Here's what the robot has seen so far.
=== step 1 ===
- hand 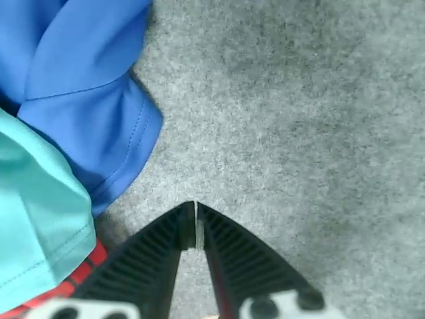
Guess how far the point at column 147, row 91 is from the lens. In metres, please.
0.192 meters
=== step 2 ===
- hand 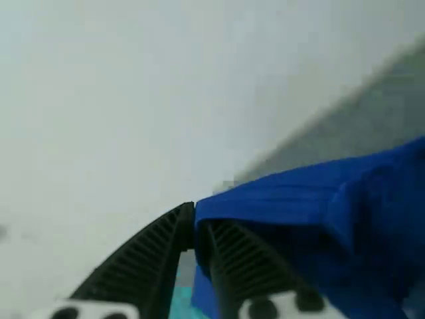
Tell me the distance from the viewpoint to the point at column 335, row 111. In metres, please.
0.506 meters
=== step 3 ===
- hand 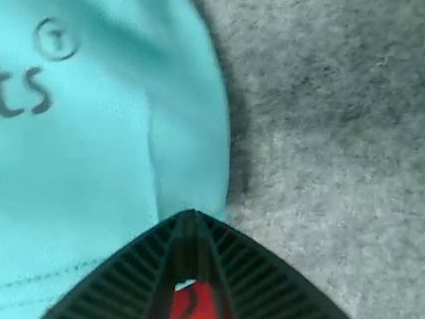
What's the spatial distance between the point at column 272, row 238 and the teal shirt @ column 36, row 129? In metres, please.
0.105 meters
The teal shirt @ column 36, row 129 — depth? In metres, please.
0.121 meters
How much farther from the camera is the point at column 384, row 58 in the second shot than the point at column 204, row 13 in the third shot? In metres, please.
0.327 meters
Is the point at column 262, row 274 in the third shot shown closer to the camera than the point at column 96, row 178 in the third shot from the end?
yes
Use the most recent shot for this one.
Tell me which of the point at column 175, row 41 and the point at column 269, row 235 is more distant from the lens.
the point at column 269, row 235
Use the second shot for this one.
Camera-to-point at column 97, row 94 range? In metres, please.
0.402 meters
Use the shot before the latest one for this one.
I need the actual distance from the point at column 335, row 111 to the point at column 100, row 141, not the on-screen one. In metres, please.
0.383 meters
